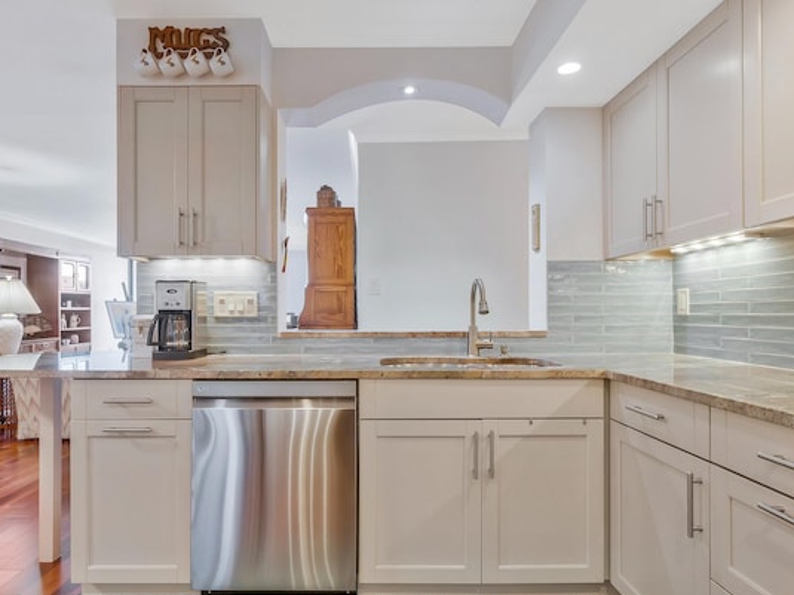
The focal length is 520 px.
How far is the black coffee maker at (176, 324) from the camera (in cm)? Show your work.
Edge pixels: (176, 280), (176, 360)
True span ≈ 35.2 cm
Span in the image = 360 - 280 = 80 px
Distance from the camera = focal length × true span / span in the image = 520 × 35.2 / 80 = 228.8 cm
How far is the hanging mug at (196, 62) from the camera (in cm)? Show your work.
Edge pixels: (195, 47), (195, 78)
True span ≈ 12.9 cm
Span in the image = 78 - 47 = 31 px
Distance from the camera = focal length × true span / span in the image = 520 × 12.9 / 31 = 216.4 cm
